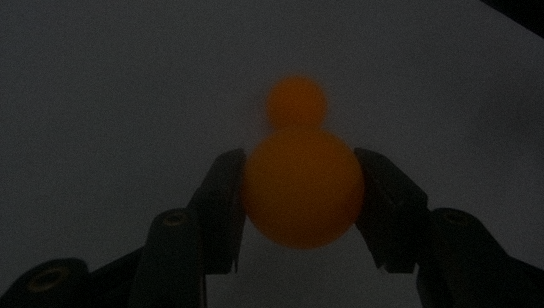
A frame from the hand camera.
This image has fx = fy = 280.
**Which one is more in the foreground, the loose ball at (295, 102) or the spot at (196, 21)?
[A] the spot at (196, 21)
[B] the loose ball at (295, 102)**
B

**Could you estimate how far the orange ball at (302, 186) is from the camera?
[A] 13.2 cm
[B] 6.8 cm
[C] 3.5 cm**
B

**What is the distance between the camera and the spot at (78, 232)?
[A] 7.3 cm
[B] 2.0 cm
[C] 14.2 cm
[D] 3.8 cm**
C

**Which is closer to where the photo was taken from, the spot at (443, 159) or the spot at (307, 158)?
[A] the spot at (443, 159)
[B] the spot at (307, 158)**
B

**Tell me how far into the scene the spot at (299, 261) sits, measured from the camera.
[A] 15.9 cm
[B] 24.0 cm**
A

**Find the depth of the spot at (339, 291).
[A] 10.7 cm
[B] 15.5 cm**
B

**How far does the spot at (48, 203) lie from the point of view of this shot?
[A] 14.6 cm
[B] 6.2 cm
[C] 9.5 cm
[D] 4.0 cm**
A

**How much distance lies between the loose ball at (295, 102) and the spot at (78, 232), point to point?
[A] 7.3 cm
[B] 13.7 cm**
B

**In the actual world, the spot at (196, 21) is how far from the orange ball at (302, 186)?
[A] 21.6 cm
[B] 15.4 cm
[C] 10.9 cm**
A

